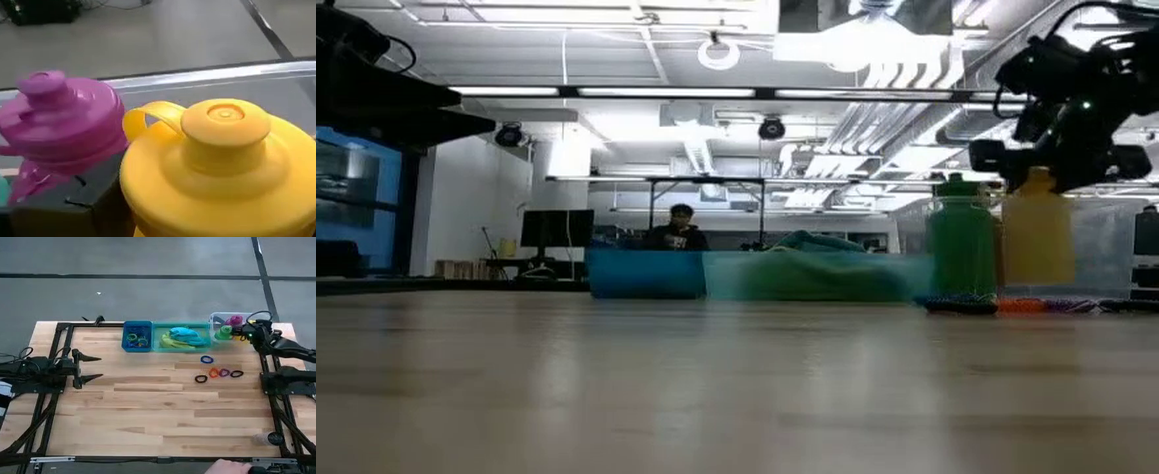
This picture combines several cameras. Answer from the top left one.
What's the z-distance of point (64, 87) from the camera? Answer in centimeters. 14.6 cm
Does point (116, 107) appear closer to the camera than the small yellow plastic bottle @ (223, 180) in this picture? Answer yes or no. no
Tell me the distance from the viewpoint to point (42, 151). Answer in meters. 0.142 m
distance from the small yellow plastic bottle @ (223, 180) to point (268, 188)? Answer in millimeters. 11 mm
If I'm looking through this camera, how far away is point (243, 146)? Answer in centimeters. 6.3 cm
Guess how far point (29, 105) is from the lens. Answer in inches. 5.7 in
